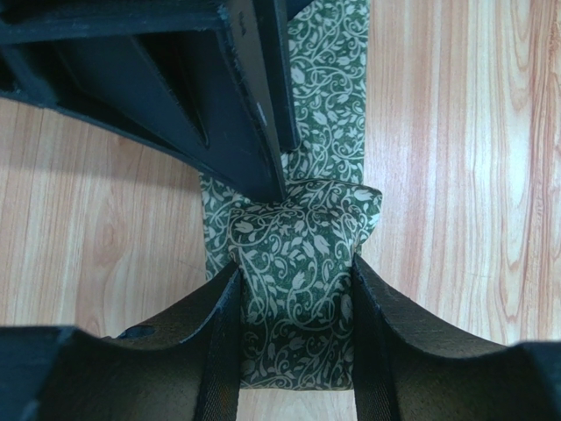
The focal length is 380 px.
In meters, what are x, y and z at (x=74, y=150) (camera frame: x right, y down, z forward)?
(-0.092, -0.027, 0.173)

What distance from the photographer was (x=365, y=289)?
103 mm

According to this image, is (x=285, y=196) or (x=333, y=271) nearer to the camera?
(x=333, y=271)

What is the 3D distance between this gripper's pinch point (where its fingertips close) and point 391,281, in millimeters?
50

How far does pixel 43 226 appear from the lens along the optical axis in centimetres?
17.1

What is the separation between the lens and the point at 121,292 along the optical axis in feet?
0.56

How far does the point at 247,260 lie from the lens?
0.12m

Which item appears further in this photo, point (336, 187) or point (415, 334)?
point (336, 187)

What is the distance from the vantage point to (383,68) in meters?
0.18

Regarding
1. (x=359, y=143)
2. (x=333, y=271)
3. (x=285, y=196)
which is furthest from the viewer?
(x=359, y=143)

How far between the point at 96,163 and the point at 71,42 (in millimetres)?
79

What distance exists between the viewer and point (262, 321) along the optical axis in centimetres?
12.0

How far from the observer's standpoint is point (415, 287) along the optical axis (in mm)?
170

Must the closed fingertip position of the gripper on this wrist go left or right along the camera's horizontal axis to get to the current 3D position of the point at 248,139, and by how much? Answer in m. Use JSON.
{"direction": "left", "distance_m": 0.017}

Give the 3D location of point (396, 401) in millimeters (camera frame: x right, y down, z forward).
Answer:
(20, 33, 63)

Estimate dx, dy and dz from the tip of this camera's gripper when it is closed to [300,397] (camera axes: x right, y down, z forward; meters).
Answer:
(0.001, 0.064, 0.018)

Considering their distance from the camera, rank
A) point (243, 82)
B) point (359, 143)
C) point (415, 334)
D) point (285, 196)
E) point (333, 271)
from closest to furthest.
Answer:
point (415, 334)
point (243, 82)
point (333, 271)
point (285, 196)
point (359, 143)

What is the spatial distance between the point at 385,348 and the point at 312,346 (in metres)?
0.05

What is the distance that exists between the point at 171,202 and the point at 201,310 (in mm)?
92

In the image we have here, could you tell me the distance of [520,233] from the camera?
0.17 meters

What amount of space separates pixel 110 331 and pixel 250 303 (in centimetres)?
8.5

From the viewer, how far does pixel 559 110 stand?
0.576ft

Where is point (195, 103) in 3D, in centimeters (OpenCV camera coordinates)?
(-2.5, -3.2, 11.3)

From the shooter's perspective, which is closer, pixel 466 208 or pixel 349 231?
pixel 349 231

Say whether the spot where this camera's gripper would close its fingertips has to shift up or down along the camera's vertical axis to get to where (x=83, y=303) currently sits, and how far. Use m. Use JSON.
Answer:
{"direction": "down", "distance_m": 0.021}

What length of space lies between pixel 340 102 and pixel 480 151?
0.234 feet

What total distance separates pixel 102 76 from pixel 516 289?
0.19 m
